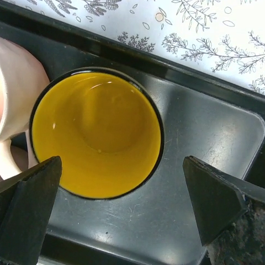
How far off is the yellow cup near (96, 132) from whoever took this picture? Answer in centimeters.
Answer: Estimated at 21.1 centimeters.
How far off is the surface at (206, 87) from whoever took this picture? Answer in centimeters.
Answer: Estimated at 20.4 centimeters.
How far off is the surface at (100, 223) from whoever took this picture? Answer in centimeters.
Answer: Estimated at 24.8 centimeters.
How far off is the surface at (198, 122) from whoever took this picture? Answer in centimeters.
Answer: Estimated at 22.1 centimeters.
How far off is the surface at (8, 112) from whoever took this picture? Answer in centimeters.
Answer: Estimated at 13.1 centimeters.
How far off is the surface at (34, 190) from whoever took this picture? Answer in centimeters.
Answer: Estimated at 10.3 centimeters.
